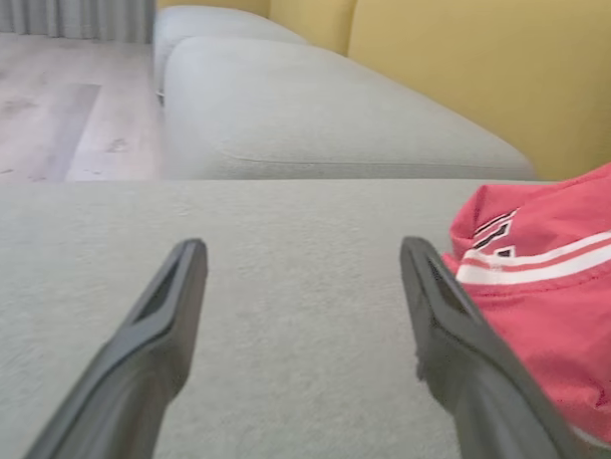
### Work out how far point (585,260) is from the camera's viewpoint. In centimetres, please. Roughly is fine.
22 centimetres.

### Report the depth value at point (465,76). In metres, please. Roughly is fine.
1.06 metres.

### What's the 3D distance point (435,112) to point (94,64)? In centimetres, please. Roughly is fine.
228 centimetres.

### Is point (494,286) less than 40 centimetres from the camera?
Yes.

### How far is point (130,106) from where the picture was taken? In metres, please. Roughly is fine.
1.97 metres.

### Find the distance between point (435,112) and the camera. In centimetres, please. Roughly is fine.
92 centimetres.

